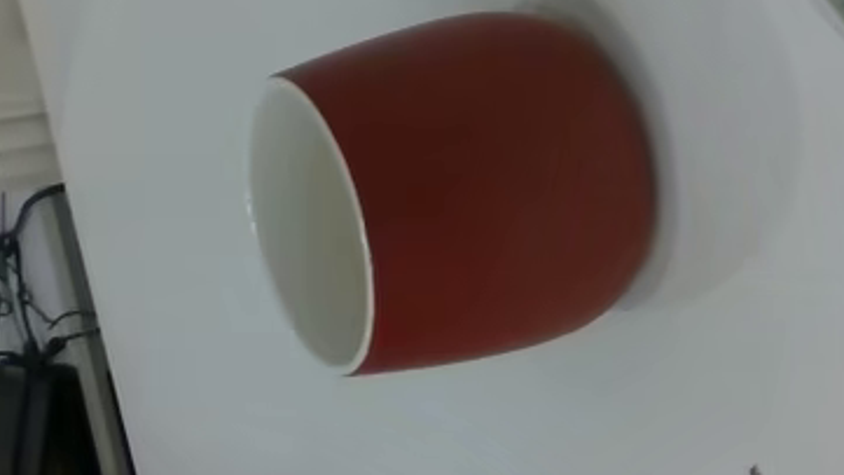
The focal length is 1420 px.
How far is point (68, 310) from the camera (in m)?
1.382
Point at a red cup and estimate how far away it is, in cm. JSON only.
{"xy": [452, 171], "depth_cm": 33.8}
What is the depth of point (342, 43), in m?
0.521
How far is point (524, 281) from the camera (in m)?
0.353
